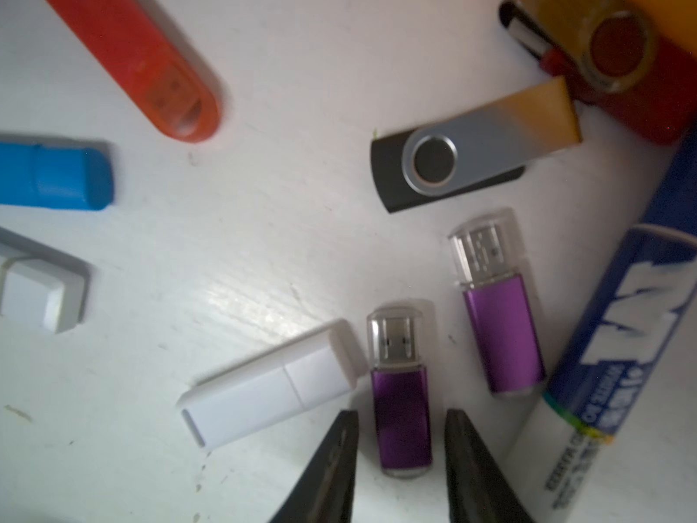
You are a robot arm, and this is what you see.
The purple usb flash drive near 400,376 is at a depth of 9 cm.
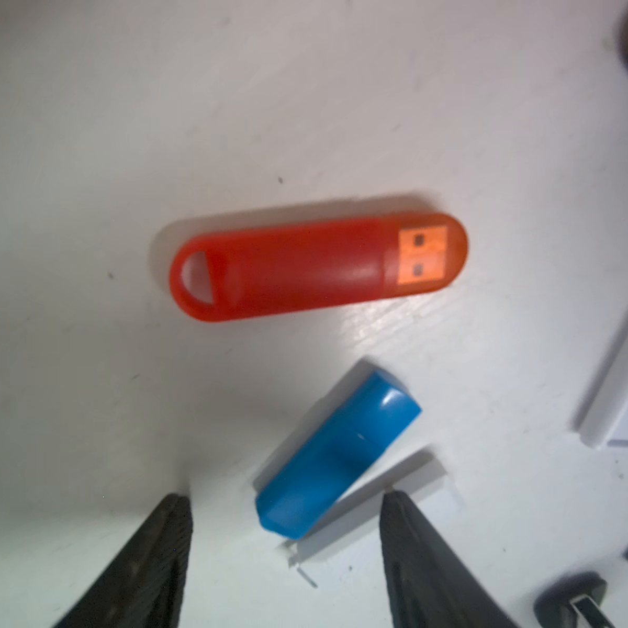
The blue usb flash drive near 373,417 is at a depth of 9 cm.
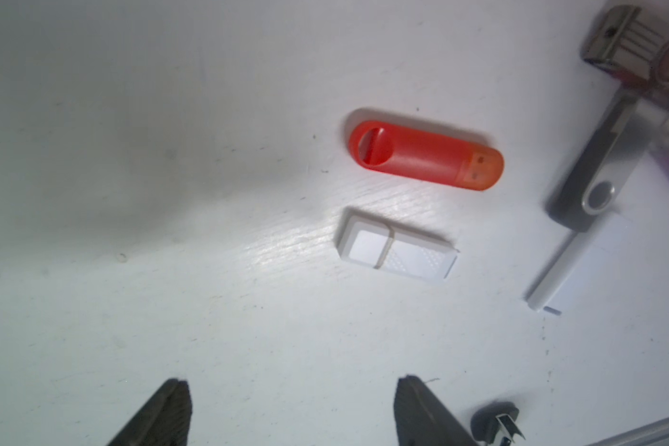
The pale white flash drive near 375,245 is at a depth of 13 cm.
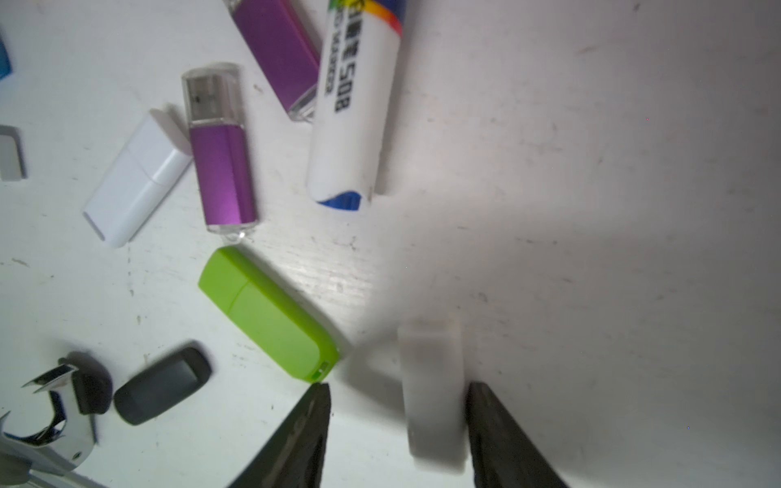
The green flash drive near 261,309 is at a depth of 10 cm.
